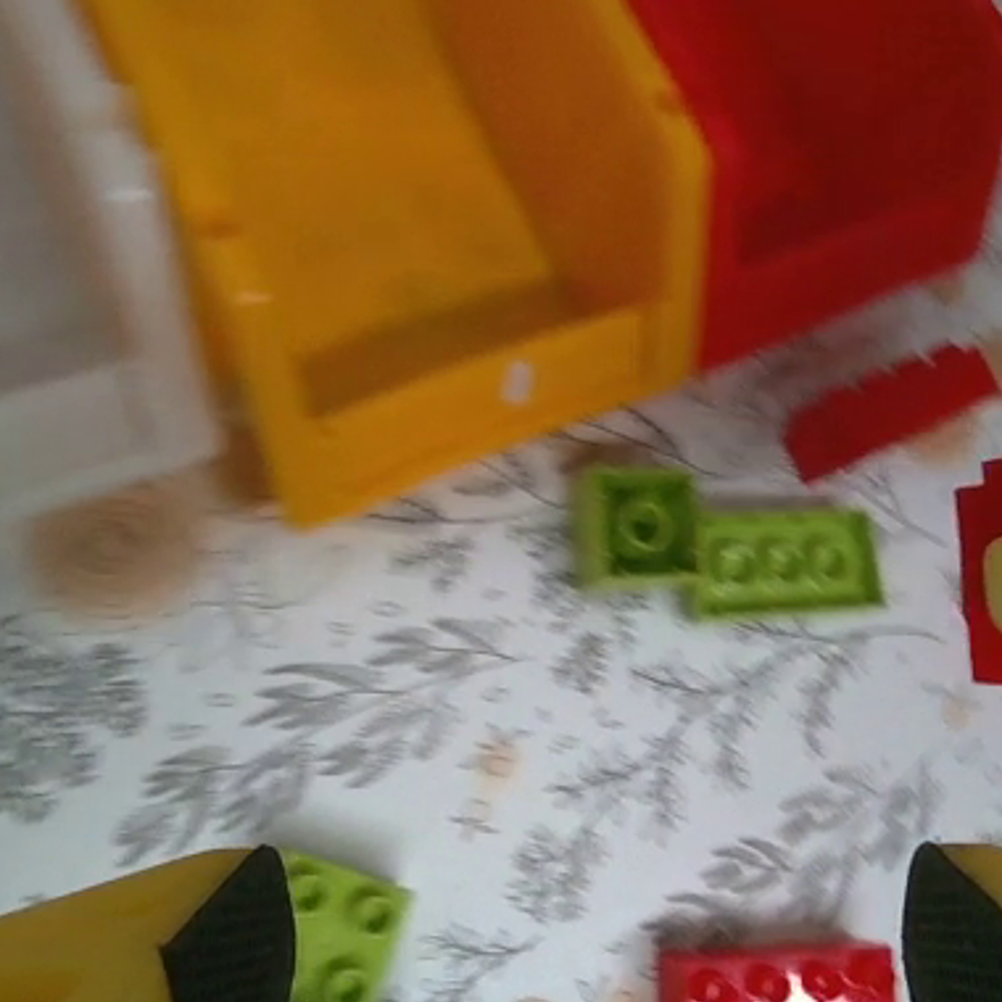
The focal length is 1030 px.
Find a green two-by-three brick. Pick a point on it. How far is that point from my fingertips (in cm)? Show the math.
Where the fingertips would meet: pixel (598, 894), depth ≈ 9.4 cm
Green two-by-three brick: pixel (766, 562), depth ≈ 30.5 cm
Forward = object depth − fingertip depth = 30.5 − 9.4 = 21.1 cm
Right of the fingertips ≈ 5.4 cm
Down from the fingertips ≈ -2.1 cm
Straight-line distance = √(forward² + right² + down²) = √(21.1² + 5.4² + (-2.1)²) = 21.9 cm
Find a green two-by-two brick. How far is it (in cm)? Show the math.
Location: (642, 528)
Edge pixels: (714, 618), (737, 512)
Span in the image = √((737 − 714)² + (618 − 512)²) = 108 px
Actual span ≈ 3.3 cm
Depth = focal length × actual span ÷ span in the image = 1030 × 3.3 ÷ 108 = 31.5 cm
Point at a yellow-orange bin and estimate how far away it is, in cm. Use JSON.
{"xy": [420, 127], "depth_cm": 30.9}
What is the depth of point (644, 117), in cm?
25.0
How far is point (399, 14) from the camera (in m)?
0.315
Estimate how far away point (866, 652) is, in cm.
32.2
